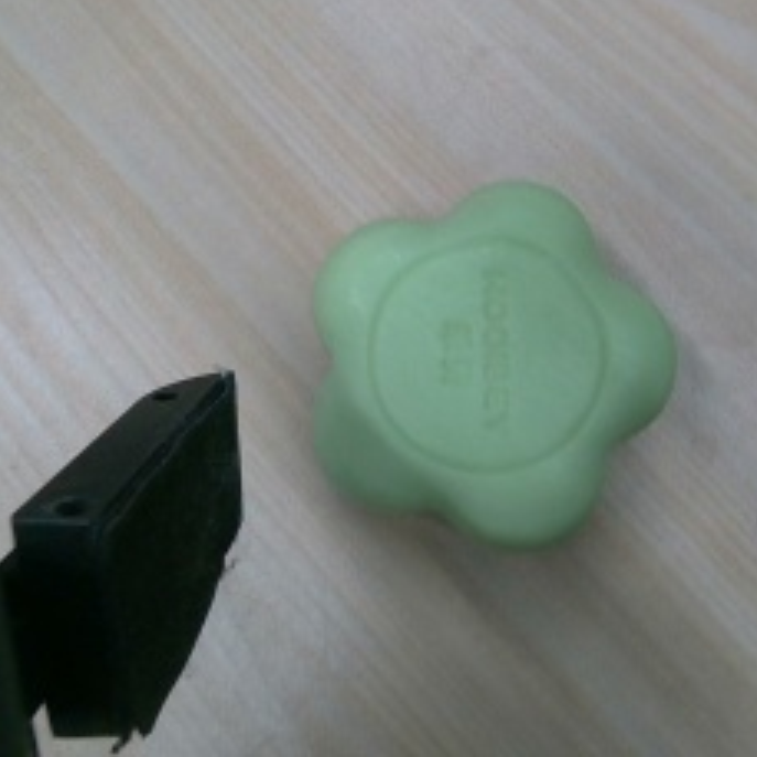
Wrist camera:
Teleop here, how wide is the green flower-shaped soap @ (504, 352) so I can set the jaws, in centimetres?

It measures about 5.8 centimetres.

